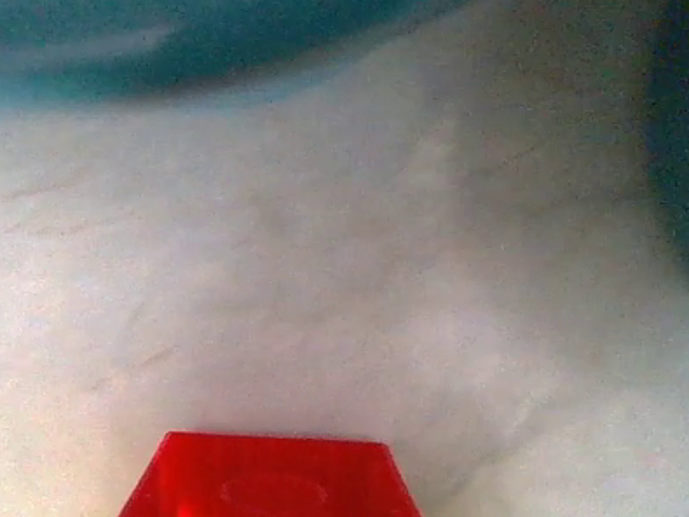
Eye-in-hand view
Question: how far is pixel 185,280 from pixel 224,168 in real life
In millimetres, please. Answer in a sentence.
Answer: The distance of pixel 224,168 from pixel 185,280 is about 17mm.

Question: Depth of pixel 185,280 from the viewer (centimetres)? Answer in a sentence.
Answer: The z-distance from the camera to pixel 185,280 is 9.9cm.

